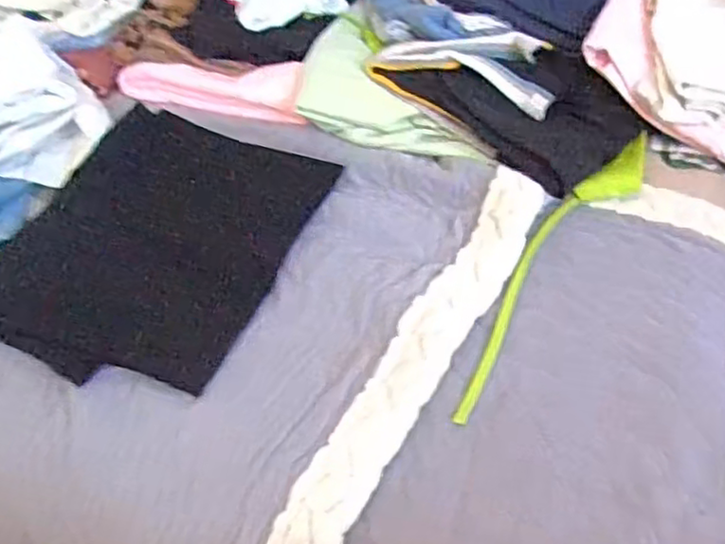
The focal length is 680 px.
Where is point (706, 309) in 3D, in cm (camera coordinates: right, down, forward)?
(26.1, 2.9, 50.0)

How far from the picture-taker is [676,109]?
0.592 meters

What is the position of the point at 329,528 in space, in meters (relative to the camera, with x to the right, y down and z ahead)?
(-0.020, 0.158, 0.429)

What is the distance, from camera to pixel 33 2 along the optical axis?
2.765 ft

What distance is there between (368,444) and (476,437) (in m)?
0.072

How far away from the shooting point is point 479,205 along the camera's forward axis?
0.567 meters

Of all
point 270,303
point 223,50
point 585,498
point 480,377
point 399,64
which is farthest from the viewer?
point 223,50

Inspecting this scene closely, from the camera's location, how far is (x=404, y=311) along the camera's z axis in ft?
1.648

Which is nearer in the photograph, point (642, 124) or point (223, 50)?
point (642, 124)

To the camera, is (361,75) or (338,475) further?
(361,75)

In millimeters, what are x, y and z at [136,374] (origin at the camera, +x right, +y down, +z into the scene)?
(-162, 74, 504)

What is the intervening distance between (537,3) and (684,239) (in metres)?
0.285

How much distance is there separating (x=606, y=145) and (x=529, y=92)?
0.283ft

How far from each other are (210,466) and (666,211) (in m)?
0.421

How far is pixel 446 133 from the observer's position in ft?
2.035

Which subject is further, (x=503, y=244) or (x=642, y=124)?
(x=642, y=124)

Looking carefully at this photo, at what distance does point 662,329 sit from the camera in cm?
48.6

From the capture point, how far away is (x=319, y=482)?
1.433 feet

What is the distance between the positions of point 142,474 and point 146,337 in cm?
10.2

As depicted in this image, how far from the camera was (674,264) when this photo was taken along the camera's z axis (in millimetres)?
527

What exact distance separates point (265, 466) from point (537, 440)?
0.589 feet

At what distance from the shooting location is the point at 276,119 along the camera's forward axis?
2.248 ft

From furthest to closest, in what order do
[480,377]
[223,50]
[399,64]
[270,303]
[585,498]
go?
[223,50] > [399,64] > [270,303] > [480,377] > [585,498]
